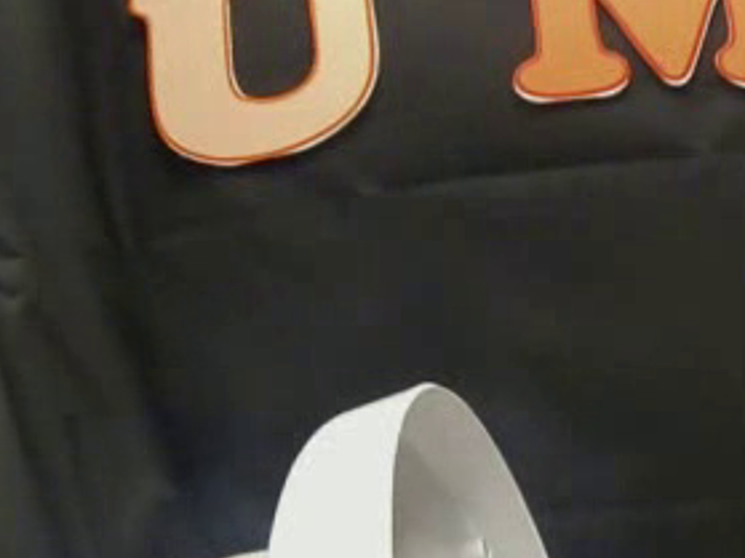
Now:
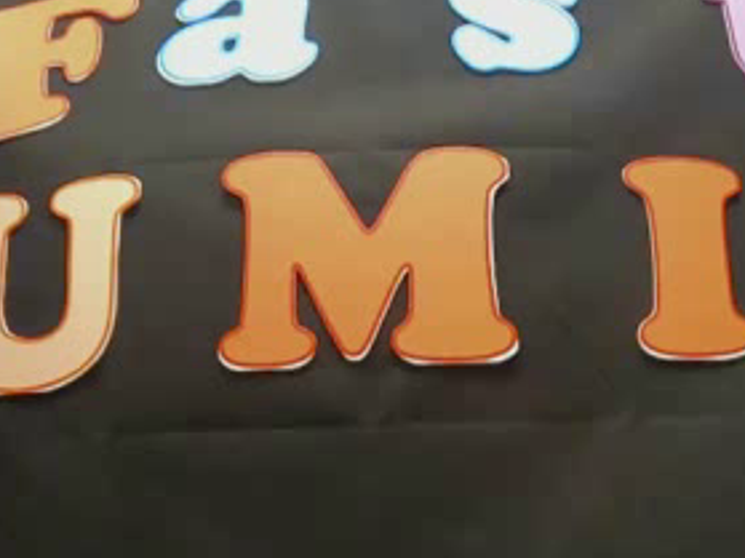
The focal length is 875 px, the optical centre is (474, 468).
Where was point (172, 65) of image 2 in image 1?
out of view
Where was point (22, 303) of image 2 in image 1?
[257, 62]
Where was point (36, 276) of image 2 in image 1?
[270, 33]
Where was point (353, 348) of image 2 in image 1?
[674, 72]
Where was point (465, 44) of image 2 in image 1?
out of view
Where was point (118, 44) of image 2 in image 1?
out of view
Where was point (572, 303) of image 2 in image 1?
out of view
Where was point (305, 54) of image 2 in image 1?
out of view
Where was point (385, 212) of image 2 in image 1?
out of view
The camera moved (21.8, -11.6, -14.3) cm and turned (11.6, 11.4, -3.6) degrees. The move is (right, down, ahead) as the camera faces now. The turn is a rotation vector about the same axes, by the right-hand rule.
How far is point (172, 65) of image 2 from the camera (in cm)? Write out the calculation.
In image 1: out of view, so can't triangulate
Depth ≈ 114.2 cm
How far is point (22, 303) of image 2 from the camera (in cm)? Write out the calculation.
In image 1: (257, 62)
Lens distortion: too large to triangulate
Depth ≈ 110.5 cm
